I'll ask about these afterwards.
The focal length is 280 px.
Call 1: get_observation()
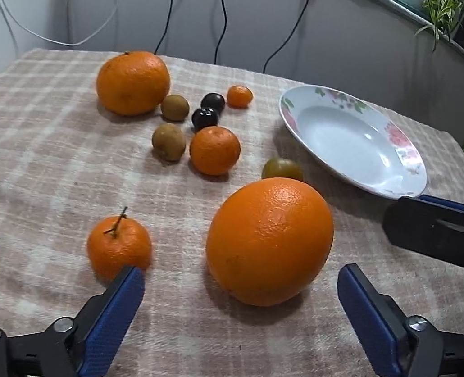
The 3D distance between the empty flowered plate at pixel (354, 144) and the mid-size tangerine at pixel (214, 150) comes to 18.3 cm.
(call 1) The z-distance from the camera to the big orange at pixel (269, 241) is 12.3 cm.
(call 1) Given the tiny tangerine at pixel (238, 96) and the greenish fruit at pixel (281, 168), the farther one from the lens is the tiny tangerine.
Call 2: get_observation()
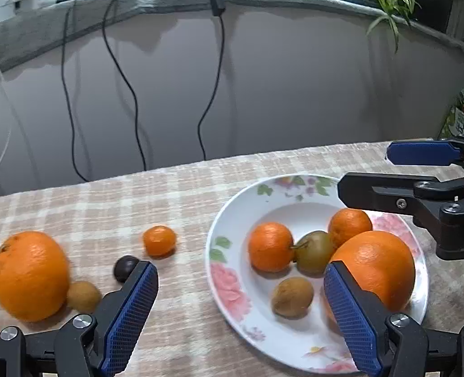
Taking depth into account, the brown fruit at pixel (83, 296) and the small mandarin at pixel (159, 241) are 7.5 cm apart.
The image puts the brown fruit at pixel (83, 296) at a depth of 16.9 cm.
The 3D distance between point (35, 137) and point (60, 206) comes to 24.3 cm.
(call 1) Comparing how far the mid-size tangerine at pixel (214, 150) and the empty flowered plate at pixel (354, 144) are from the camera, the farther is the empty flowered plate.
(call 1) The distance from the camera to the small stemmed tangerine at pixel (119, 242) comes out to 13.2 cm.
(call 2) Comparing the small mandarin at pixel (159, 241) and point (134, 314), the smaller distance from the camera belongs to point (134, 314).
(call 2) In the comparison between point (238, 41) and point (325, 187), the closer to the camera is point (325, 187).
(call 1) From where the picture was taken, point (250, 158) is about 24.6 cm away.
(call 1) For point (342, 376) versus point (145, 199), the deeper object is point (145, 199).
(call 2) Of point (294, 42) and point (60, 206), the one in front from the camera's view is point (60, 206).
